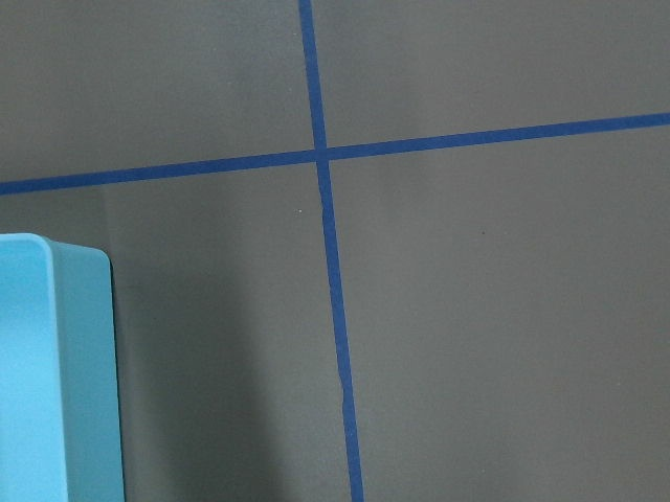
Q: Tell me the distance between the camera and the spot at (264, 174). I need it in centimetres.
A: about 40.2 cm
Q: Looking at this photo, what's the depth of the spot at (190, 111)? I need it in centimetres.
A: about 40.0 cm
Q: How far do you reckon the spot at (127, 123) is from the spot at (190, 111)? I need it in centimetres.
A: about 5.2 cm
Q: does the spot at (116, 232) sit further than 70 cm away from the lens
Reply YES or NO.
A: NO
Q: Depth estimate for the spot at (383, 390), please. I need it in centimetres.
A: about 40.5 cm
Q: How far is the spot at (383, 390) to the spot at (116, 232)? I need it in centimetres.
A: about 25.5 cm
Q: How much distance separates the camera from the spot at (375, 466)? I need it in centimetres.
A: about 40.4 cm
